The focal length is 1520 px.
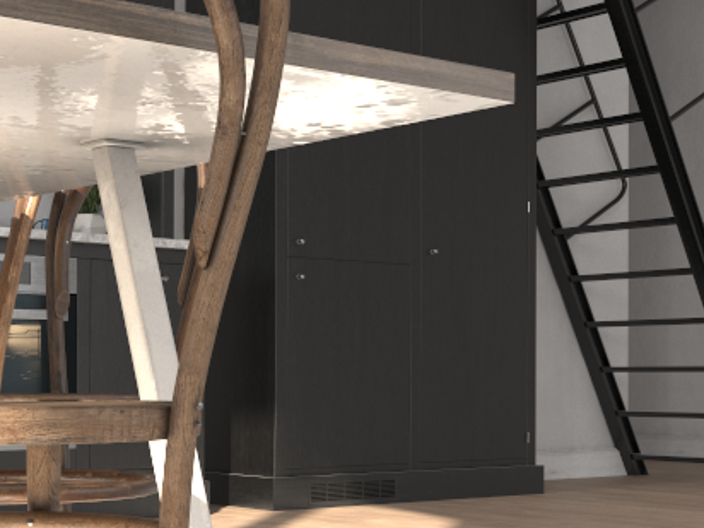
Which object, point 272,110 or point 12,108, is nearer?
point 272,110

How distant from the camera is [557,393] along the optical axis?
7261 millimetres

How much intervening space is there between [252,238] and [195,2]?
1.02 metres

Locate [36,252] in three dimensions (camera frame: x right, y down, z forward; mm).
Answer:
(-1012, -37, 4880)

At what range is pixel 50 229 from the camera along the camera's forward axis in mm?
2305

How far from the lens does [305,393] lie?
5.53m

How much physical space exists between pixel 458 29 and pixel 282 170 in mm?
1081

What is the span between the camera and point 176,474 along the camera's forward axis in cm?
122

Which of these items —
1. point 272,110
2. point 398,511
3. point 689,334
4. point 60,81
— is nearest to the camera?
point 272,110

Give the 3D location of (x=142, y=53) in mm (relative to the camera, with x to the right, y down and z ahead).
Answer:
(-179, -179, 1314)

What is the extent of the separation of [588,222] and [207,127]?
229 inches

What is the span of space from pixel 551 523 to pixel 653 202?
15.9ft

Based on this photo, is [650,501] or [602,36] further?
[602,36]

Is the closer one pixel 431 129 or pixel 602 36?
pixel 431 129

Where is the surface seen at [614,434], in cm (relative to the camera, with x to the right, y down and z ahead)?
(130, 85, 745)

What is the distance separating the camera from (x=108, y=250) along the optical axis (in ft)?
16.6

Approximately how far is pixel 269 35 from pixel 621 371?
20.3ft

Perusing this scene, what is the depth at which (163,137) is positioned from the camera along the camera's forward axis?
69.3 inches

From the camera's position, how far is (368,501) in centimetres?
566

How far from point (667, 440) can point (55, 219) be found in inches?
292

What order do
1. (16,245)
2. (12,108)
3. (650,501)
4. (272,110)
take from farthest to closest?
1. (650,501)
2. (16,245)
3. (12,108)
4. (272,110)

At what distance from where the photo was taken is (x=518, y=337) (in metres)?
6.25

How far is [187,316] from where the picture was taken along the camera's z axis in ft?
6.70
